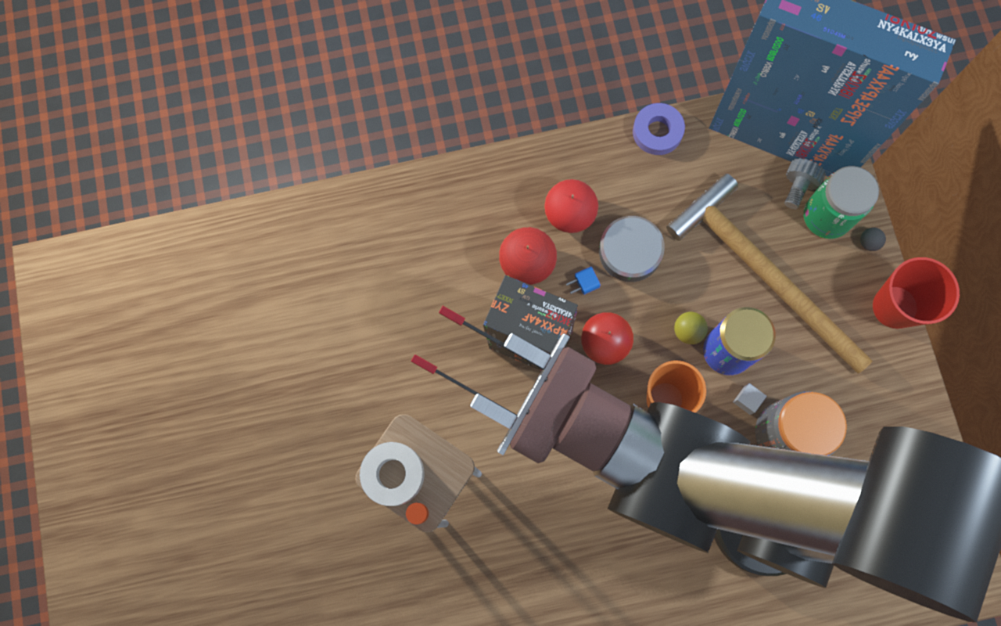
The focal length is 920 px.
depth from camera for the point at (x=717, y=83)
2.09 m

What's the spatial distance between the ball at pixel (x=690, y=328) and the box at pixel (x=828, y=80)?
0.34 m

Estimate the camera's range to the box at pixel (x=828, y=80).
1.05 m

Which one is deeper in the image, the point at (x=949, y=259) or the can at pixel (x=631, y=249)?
the point at (x=949, y=259)

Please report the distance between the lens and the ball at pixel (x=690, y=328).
1.18 m

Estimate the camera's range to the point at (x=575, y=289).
1.24 m

